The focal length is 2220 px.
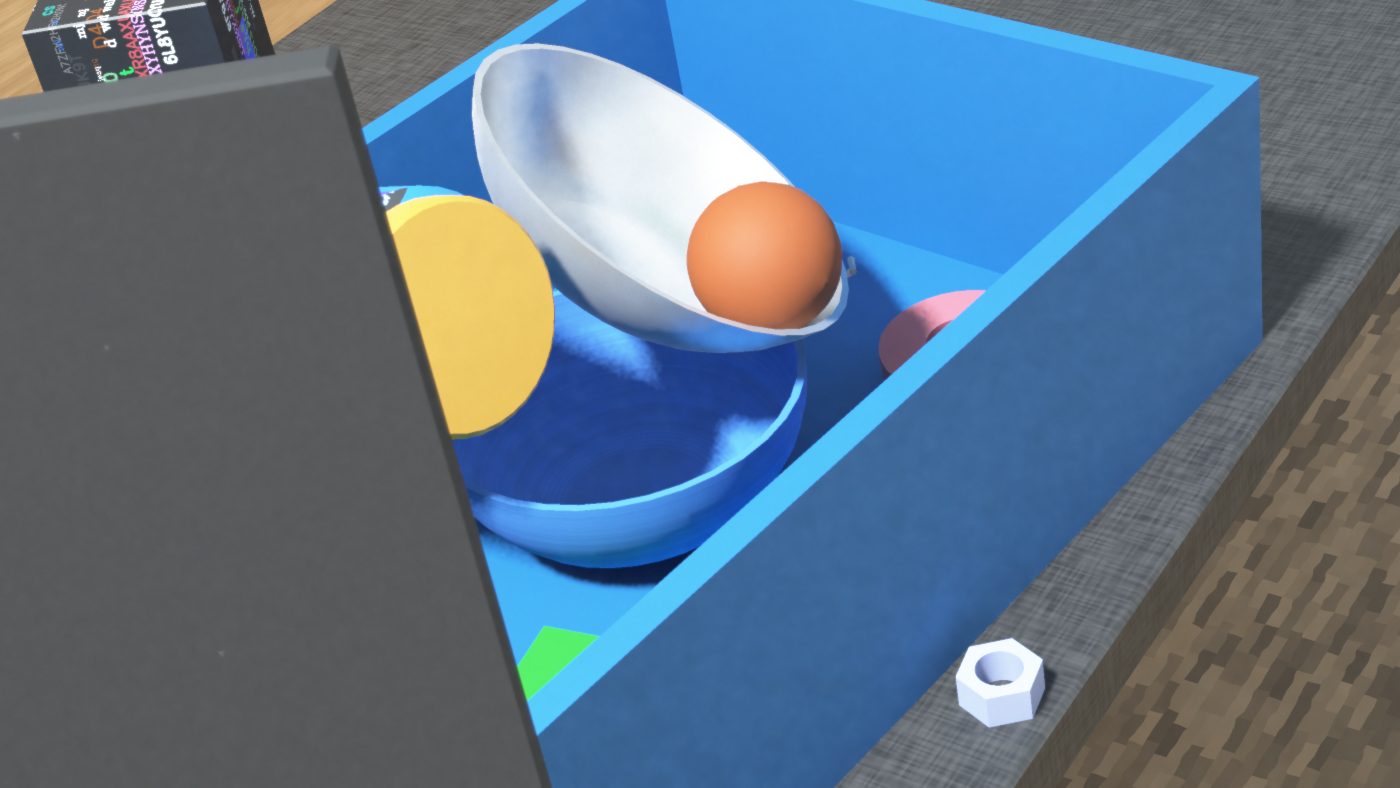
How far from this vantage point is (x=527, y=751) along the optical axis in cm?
38.8

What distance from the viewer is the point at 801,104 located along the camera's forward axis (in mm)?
969

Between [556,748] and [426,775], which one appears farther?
[556,748]

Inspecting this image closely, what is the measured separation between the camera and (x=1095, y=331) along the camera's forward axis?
2.540 feet

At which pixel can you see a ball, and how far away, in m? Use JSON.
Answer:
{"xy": [764, 256], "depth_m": 0.780}

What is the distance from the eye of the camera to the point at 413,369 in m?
0.338

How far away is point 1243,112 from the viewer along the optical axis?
2.661 feet

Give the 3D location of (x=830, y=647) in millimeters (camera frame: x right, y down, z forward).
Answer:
(41, 80, 702)

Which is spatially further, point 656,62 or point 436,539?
point 656,62

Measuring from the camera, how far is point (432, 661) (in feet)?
1.228

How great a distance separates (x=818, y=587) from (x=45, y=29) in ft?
1.200

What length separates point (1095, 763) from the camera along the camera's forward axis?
5.114 ft

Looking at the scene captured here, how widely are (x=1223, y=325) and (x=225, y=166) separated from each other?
599mm

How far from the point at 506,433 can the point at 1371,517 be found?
40.71 inches

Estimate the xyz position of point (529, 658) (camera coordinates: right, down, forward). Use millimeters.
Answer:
(-61, 94, 789)

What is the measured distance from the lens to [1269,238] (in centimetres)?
93.9

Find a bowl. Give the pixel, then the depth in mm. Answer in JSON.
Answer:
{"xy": [633, 445], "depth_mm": 882}

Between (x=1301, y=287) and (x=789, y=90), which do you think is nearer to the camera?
(x=1301, y=287)

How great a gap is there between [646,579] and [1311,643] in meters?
0.928
